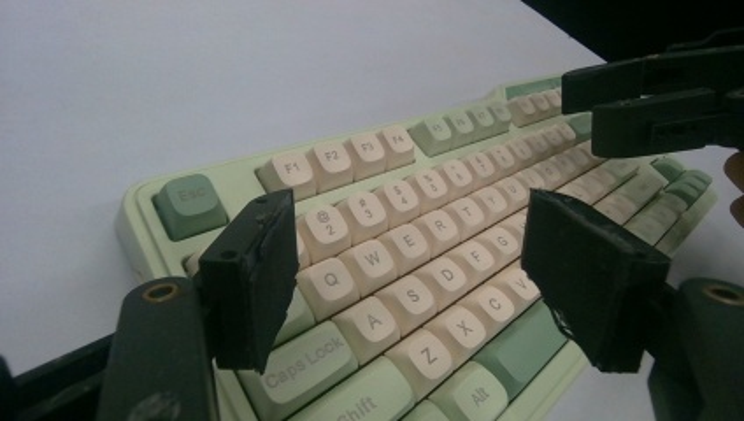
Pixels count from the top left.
In the image, the keyboard at (x=420, y=337) is, relative to the green Esc key, on the right.
the on-screen vertical direction for getting the green Esc key to the keyboard at (x=420, y=337) is down
